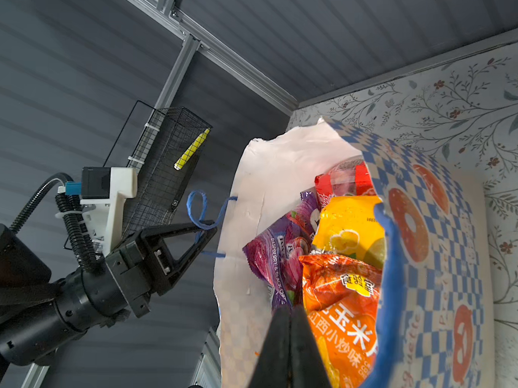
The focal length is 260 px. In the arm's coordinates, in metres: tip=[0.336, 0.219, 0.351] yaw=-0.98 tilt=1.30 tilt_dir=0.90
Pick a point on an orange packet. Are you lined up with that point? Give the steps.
Orange packet: pixel (342, 281)
Going straight down, the gripper lands at: (422, 348)
Gap right in the picture ≈ -0.071 m
Gap up in the picture ≈ 0.059 m
Picture right, in the arm's axes = (cos(yaw), sin(yaw)) = (cos(-0.98), sin(-0.98)) = (0.557, -0.830)
Picture up, in the arm's axes = (-sin(yaw), cos(yaw)) = (0.830, 0.557)
Move = gap right * picture right + gap up * picture up = -0.071 * (0.557, -0.830) + 0.059 * (0.830, 0.557) = (0.009, 0.092) m
Goal = tip + move = (0.336, 0.219) + (0.009, 0.092) = (0.345, 0.311) m
Distance to move = sqrt(0.009^2 + 0.092^2) = 0.092 m
Lined up (within 0.02 m)? 0.092 >= 0.02, so no
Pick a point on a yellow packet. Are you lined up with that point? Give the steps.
Yellow packet: pixel (350, 234)
Going straight down, the gripper lands at: (422, 348)
Gap right in the picture ≈ -0.063 m
Gap up in the picture ≈ 0.106 m
Picture right, in the arm's axes = (cos(yaw), sin(yaw)) = (cos(-0.98), sin(-0.98)) = (0.557, -0.830)
Picture up, in the arm's axes = (-sin(yaw), cos(yaw)) = (0.830, 0.557)
Move = gap right * picture right + gap up * picture up = -0.063 * (0.557, -0.830) + 0.106 * (0.830, 0.557) = (0.053, 0.111) m
Goal = tip + move = (0.336, 0.219) + (0.053, 0.111) = (0.389, 0.330) m
Distance to move = sqrt(0.053^2 + 0.111^2) = 0.123 m
Lined up (within 0.02 m)? 0.123 >= 0.02, so no
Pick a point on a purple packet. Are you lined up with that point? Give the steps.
Purple packet: pixel (274, 250)
Going straight down, the gripper lands at: (422, 348)
Gap right in the picture ≈ -0.150 m
Gap up in the picture ≈ 0.109 m
Picture right, in the arm's axes = (cos(yaw), sin(yaw)) = (cos(-0.98), sin(-0.98)) = (0.557, -0.830)
Picture up, in the arm's axes = (-sin(yaw), cos(yaw)) = (0.830, 0.557)
Move = gap right * picture right + gap up * picture up = -0.150 * (0.557, -0.830) + 0.109 * (0.830, 0.557) = (0.007, 0.185) m
Goal = tip + move = (0.336, 0.219) + (0.007, 0.185) = (0.343, 0.404) m
Distance to move = sqrt(0.007^2 + 0.185^2) = 0.185 m
Lined up (within 0.02 m)? 0.185 >= 0.02, so no
